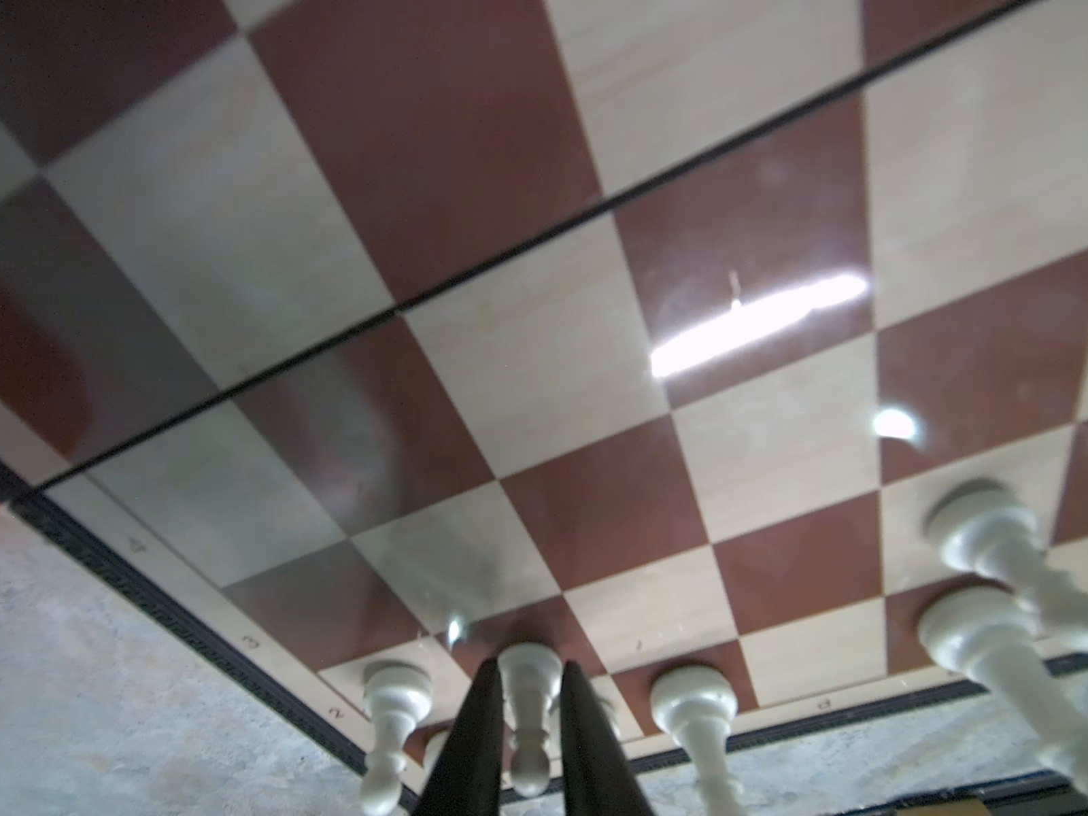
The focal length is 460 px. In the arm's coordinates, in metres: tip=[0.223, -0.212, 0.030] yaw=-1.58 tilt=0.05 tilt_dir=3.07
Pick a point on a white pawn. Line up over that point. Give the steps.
White pawn: pixel (694, 701)
Where the gripper would land: (525, 657)
Gap right in the image ≈ 0.038 m
Gap up in the image ≈ -0.013 m
Image right, in the arm's axes = (cos(yaw), sin(yaw)) = (cos(-1.58), sin(-1.58)) = (-0.009, -1.000)
Image up, in the arm's axes = (-sin(yaw), cos(yaw)) = (1.000, -0.009)
Move = gap right × image right + gap up × image up = 0.038 × (-0.009, -1.000) + (-0.013) × (1.000, -0.009) = (-0.013, -0.038) m
Goal = tip + move = (0.223, -0.212) + (-0.013, -0.038) = (0.210, -0.250) m
Length of the move = √((-0.013)² + (-0.038)²) = 0.040 m
Already lined up (within 0.02 m)? 0.040 ≥ 0.02, so no
